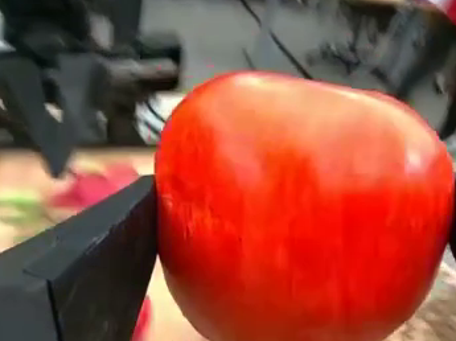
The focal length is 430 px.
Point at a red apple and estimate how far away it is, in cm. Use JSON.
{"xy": [304, 165], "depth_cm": 8.1}
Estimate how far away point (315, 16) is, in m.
4.442
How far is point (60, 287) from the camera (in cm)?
6.1
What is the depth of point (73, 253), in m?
0.066
